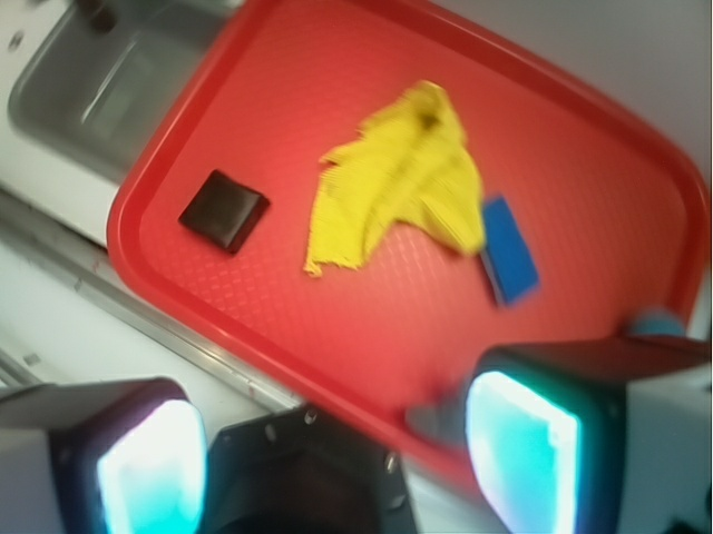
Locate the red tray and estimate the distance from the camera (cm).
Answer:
[368,324], 25.2 cm

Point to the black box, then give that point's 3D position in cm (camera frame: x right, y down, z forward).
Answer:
[224,209], at (-7.5, -4.1, 24.1)

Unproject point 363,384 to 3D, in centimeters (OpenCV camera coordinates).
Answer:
(1.7, 7.6, 24.8)

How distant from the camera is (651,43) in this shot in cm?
28.1

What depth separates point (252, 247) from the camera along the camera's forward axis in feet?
0.851

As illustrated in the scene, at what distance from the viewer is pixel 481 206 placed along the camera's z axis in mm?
244

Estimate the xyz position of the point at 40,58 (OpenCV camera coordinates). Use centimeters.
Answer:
(-25.6, -18.4, 28.3)

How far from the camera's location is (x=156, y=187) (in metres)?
0.266

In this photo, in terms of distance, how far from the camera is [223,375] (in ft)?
0.819

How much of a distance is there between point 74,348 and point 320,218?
199mm

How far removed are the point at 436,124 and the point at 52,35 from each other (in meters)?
0.335

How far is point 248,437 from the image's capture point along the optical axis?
0.232m

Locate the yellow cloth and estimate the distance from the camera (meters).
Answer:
(402,177), 0.244 meters

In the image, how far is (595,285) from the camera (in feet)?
0.842

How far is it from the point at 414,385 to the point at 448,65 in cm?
24.2

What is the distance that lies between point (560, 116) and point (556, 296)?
5.53 inches

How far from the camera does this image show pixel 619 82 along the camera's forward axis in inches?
10.80
